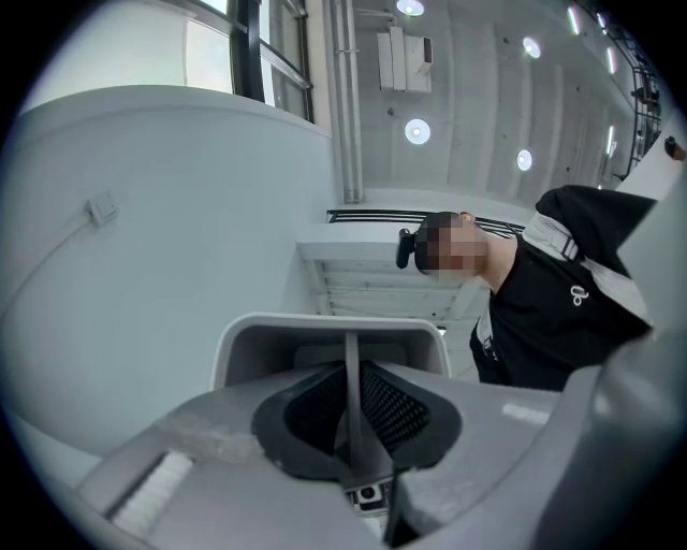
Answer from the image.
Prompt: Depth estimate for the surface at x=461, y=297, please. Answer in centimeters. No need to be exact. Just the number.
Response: 182

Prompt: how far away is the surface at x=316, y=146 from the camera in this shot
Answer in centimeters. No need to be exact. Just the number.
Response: 170

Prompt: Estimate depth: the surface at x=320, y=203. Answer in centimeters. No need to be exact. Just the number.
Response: 203

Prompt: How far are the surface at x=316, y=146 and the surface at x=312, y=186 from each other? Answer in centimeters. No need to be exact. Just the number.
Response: 59

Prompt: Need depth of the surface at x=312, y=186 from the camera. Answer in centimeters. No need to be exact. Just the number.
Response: 173

